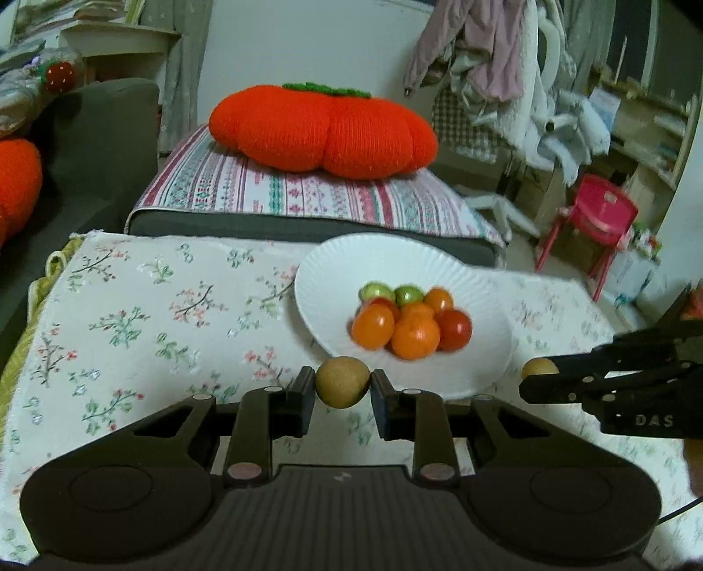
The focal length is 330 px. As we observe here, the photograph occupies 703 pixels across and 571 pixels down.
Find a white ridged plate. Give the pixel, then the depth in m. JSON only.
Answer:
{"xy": [439, 259], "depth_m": 0.374}

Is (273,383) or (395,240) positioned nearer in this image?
(273,383)

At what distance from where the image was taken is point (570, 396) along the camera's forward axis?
0.476ft

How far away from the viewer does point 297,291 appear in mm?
274

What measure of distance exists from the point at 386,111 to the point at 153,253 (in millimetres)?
370

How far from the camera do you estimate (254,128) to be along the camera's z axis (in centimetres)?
37.4

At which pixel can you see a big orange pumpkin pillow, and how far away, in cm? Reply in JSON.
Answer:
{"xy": [325, 128], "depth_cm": 37.8}

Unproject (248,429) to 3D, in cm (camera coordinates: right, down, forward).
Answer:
(-2.4, 3.3, 7.8)

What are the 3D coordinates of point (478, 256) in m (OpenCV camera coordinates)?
(0.221, -0.073, 0.501)

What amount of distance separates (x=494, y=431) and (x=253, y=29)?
200.7 centimetres

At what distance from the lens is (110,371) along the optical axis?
211 millimetres

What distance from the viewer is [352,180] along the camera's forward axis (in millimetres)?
455

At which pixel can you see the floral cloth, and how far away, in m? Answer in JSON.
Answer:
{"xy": [154, 316], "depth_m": 0.265}

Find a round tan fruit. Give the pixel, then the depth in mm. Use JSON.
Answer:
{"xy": [343, 381], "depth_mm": 141}

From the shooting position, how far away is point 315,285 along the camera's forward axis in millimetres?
299

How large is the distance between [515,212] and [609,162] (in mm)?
644

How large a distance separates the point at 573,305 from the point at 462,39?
39.72 inches

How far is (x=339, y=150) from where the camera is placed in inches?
15.25

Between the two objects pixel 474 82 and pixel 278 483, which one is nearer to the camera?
pixel 278 483

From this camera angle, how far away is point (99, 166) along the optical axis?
1.134 ft

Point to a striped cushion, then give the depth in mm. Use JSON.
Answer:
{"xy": [308, 189], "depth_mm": 422}
